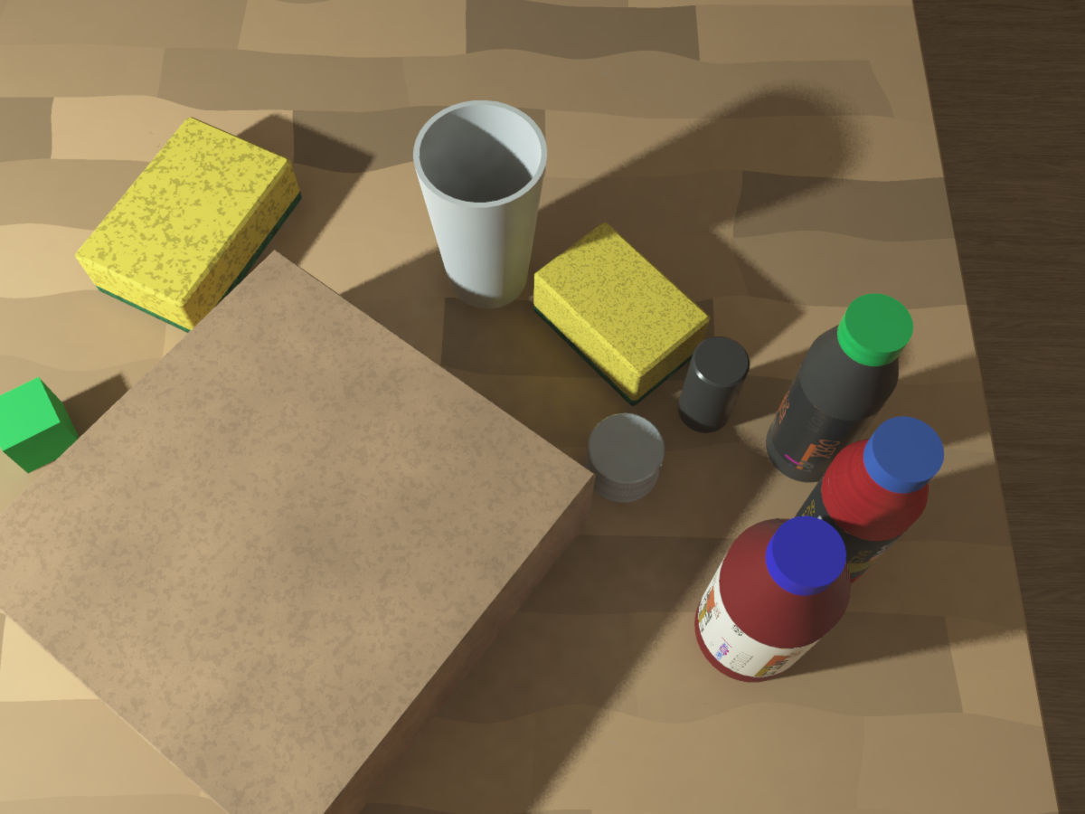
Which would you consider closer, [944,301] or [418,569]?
[418,569]

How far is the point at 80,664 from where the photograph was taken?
18.48 inches

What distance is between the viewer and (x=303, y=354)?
0.537 metres

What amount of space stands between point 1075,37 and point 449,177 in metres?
1.582

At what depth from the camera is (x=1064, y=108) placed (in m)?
1.696

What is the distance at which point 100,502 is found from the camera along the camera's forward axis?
1.646 ft

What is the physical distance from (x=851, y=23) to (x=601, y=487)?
0.389 meters

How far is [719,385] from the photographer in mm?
541

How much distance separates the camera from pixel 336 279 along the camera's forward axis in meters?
0.635

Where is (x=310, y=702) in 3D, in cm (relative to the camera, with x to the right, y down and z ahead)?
(-10.1, 12.9, 46.4)

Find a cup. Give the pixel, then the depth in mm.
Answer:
[483,171], 589 mm

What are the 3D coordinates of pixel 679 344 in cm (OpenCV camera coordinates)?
(7.4, -3.4, 57.6)

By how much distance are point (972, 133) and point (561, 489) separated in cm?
142.4

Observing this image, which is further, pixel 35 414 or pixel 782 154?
pixel 782 154

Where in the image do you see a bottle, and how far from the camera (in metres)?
[773, 598], 0.444 metres

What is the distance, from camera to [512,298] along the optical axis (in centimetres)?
62.6

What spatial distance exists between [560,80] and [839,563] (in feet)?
1.336

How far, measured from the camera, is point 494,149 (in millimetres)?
574

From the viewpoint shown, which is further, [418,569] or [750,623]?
[418,569]
